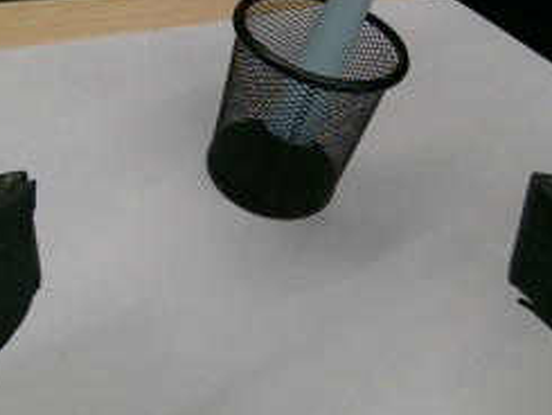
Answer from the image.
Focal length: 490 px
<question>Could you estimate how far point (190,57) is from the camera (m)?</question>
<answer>0.371 m.</answer>
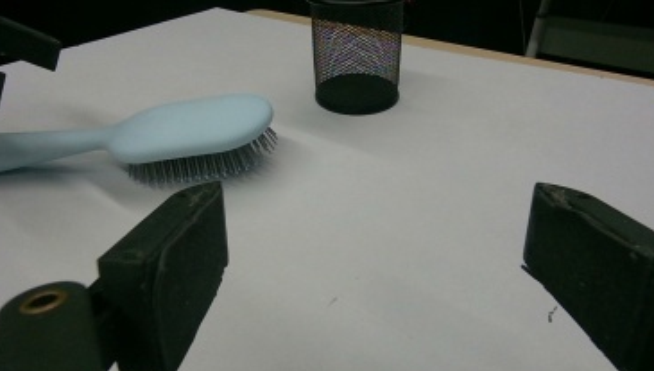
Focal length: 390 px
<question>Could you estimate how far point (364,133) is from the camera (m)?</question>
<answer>0.330 m.</answer>
